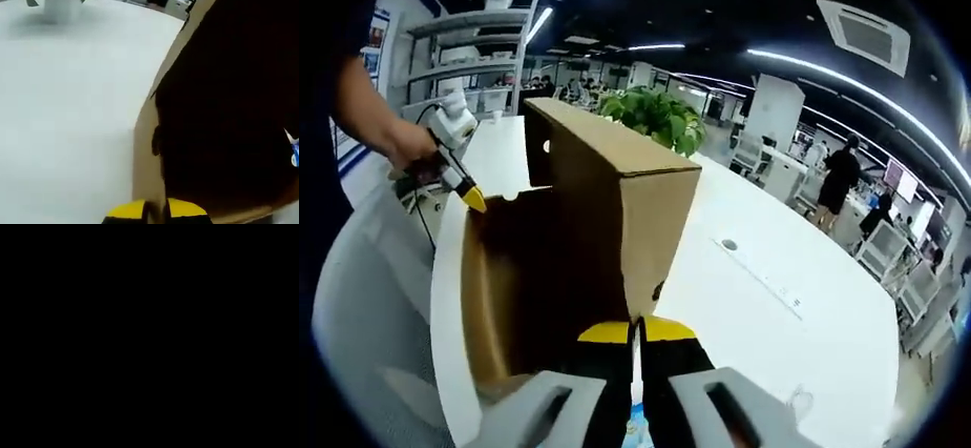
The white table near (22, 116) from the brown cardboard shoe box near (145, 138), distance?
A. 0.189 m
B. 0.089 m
A. 0.189 m
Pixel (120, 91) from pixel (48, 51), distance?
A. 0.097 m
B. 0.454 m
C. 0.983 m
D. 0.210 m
D. 0.210 m
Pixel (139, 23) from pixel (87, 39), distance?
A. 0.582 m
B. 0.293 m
B. 0.293 m
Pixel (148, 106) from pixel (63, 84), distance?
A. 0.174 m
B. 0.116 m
A. 0.174 m
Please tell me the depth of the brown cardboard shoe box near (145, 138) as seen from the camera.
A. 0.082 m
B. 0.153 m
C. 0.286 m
B. 0.153 m
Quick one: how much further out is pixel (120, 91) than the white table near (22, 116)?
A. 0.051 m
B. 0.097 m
B. 0.097 m
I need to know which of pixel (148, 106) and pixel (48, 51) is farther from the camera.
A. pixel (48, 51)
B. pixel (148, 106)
A. pixel (48, 51)
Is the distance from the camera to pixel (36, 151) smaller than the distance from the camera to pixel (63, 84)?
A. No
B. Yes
B. Yes
